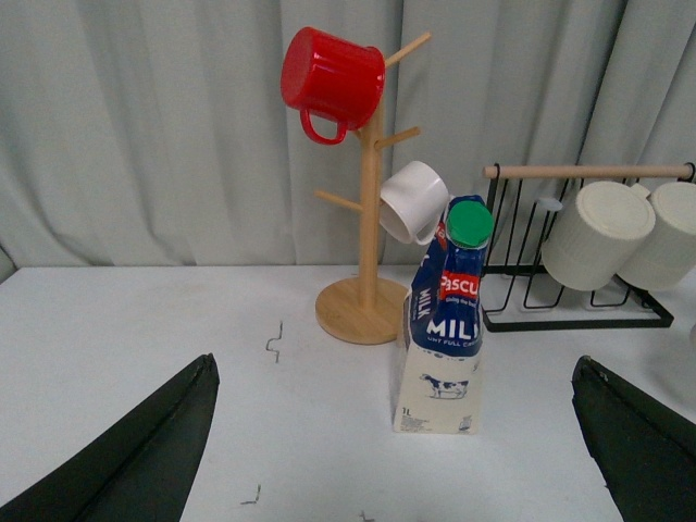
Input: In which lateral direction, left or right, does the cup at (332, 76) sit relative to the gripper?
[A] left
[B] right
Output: A
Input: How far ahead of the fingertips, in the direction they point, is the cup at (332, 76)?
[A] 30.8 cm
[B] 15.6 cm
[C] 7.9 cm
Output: A
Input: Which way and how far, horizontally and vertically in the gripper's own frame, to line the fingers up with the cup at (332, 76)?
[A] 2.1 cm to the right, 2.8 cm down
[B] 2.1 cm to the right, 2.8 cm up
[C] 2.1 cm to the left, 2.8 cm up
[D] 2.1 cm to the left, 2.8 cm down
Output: C
